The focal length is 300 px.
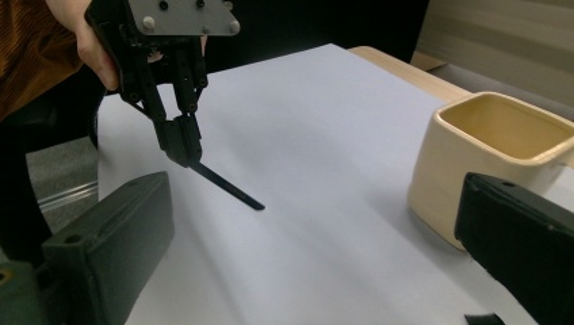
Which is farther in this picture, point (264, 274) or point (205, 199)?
point (205, 199)

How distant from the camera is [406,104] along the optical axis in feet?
1.502

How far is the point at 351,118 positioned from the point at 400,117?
0.072m

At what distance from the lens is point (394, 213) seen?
30.1cm

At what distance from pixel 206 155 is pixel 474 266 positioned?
316 mm

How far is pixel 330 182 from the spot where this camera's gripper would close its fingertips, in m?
0.232

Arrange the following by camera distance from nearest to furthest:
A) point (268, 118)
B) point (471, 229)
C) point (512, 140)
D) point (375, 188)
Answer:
1. point (471, 229)
2. point (512, 140)
3. point (375, 188)
4. point (268, 118)

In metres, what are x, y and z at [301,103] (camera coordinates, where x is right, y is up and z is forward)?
(0.024, 0.094, 0.476)

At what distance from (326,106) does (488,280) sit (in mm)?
308

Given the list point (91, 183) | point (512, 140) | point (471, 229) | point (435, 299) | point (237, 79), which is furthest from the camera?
point (91, 183)

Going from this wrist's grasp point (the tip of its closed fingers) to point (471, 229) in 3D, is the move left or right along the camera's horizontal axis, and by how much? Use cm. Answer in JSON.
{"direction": "right", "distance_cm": 4.3}

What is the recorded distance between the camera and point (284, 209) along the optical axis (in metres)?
0.311

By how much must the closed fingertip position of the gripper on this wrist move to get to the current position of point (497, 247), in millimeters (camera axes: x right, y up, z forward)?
(45, -15, -39)

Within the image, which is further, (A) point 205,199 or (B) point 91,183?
(B) point 91,183

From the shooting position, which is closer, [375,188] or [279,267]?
[279,267]

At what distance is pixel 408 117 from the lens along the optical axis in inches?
17.01

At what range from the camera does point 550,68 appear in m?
1.180

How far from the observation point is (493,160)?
200 mm

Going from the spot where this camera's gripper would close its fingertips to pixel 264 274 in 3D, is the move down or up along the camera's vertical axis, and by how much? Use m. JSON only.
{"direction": "down", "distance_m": 0.092}

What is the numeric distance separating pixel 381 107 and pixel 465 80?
1.381 meters

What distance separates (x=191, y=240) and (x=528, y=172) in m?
0.279

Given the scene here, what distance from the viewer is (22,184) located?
16.98 inches

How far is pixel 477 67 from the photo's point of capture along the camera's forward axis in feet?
4.695

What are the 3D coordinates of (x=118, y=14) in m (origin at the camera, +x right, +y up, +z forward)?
(-0.109, 0.096, 0.189)

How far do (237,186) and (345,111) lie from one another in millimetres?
212

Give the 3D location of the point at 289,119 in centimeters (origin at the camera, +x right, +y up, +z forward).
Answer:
(0.4, 6.3, 44.1)

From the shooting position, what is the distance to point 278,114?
45.3cm
